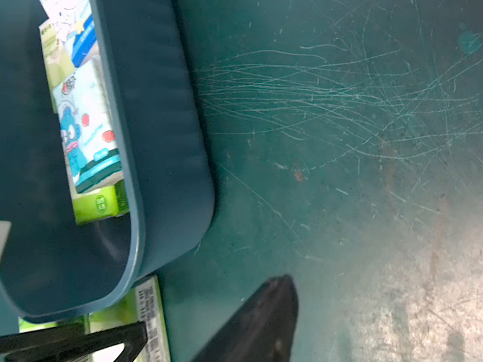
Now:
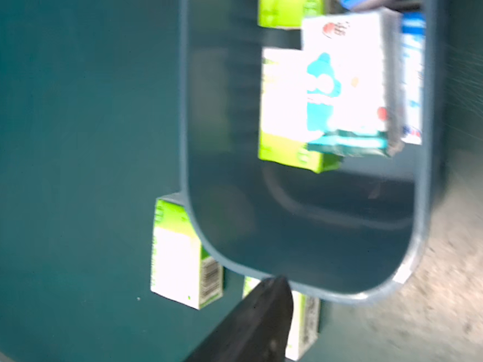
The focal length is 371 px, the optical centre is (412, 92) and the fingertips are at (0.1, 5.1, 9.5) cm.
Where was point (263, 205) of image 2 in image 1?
[73, 257]
